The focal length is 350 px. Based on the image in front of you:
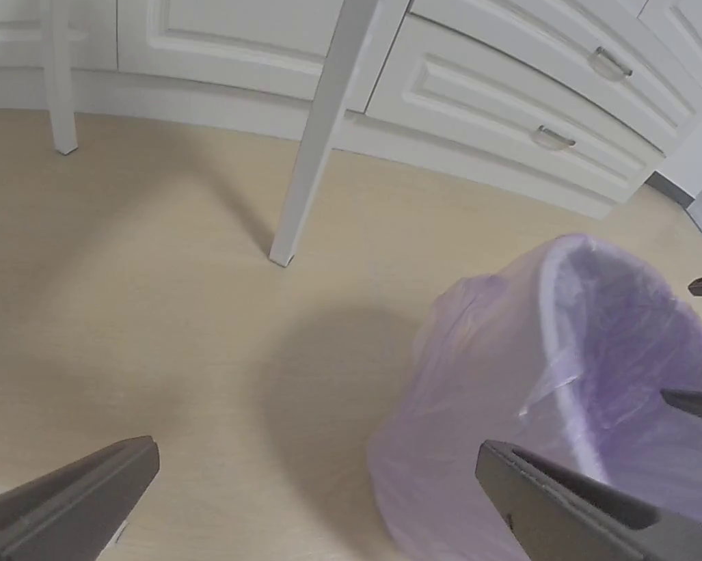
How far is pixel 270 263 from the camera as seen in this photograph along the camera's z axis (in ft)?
1.38

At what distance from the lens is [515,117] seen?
1.980ft

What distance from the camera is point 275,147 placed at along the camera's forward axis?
0.57 meters

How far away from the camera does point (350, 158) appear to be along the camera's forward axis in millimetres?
623

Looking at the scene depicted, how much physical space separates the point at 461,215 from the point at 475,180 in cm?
15.4

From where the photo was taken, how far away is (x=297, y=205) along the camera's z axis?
35.5 cm

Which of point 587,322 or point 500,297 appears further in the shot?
point 587,322

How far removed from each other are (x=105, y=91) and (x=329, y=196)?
0.41 m

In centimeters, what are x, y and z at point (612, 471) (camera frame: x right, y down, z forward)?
(19.7, 14.0, 21.2)

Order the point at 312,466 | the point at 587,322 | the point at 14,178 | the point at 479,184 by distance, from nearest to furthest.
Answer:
the point at 587,322 < the point at 312,466 < the point at 14,178 < the point at 479,184

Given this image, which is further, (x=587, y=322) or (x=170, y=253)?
(x=170, y=253)

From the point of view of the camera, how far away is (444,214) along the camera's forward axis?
0.62 m

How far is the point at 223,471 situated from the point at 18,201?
0.42 m

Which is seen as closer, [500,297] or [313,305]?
[500,297]

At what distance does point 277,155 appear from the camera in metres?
0.56

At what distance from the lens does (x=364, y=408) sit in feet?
1.16

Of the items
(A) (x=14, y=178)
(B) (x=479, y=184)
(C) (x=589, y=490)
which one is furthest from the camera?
(B) (x=479, y=184)

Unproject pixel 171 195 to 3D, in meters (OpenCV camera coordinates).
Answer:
(-0.238, -0.114, 0.428)

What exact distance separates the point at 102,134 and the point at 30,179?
140 mm

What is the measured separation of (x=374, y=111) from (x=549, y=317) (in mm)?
513

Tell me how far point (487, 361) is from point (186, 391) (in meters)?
0.26

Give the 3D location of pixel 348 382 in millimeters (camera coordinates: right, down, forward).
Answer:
(-2, 107, 364)

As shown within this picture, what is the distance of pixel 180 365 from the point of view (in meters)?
0.31
